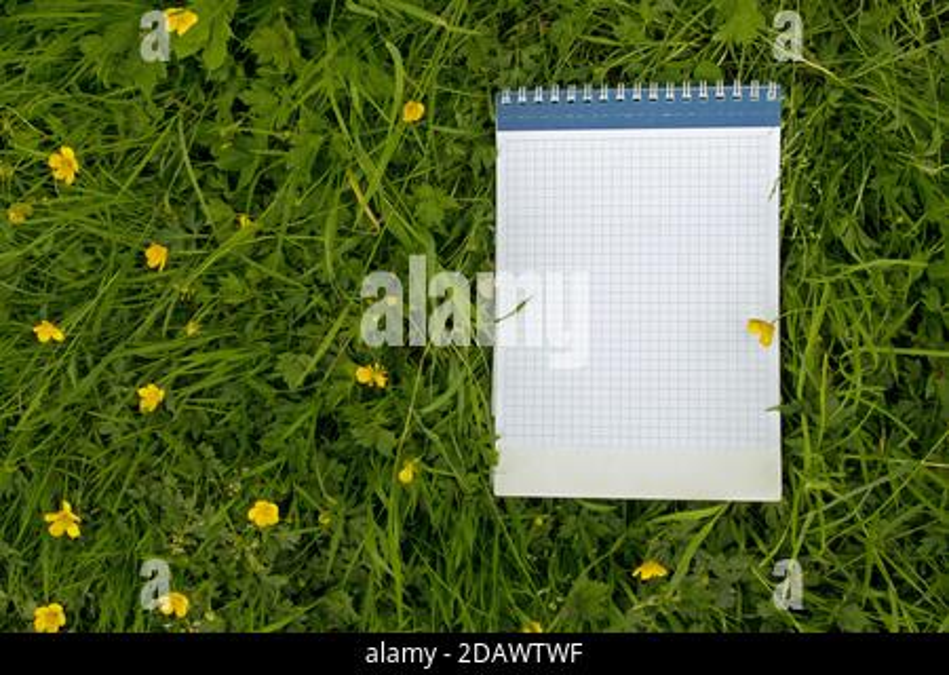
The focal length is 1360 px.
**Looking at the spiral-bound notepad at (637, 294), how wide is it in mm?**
142 millimetres

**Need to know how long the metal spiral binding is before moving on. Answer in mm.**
141 millimetres

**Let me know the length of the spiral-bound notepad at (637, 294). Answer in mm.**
209 millimetres

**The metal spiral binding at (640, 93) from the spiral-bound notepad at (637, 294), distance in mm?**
102 millimetres

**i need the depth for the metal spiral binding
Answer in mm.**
695 millimetres

